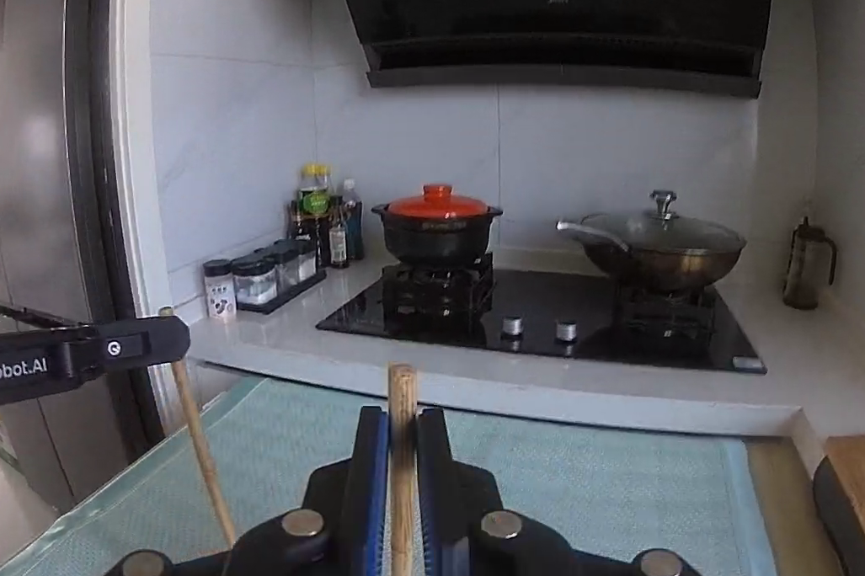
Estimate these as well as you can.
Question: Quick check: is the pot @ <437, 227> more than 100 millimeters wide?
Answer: Yes

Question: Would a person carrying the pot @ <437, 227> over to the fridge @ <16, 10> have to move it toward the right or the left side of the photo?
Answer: Left

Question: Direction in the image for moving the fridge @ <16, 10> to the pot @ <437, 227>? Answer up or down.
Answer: Down

